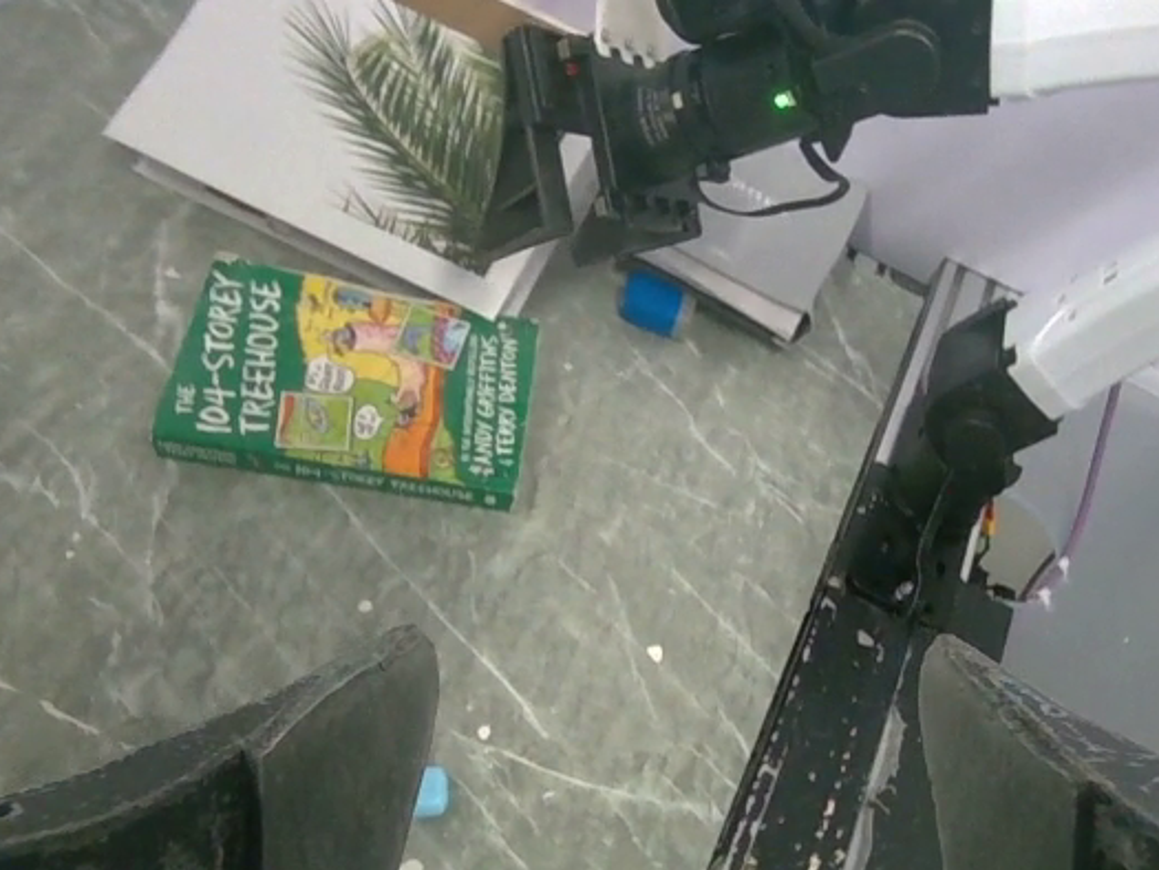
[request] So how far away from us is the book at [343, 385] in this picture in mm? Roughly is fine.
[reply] 552 millimeters.
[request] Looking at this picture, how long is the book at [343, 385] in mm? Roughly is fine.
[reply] 196 millimeters.
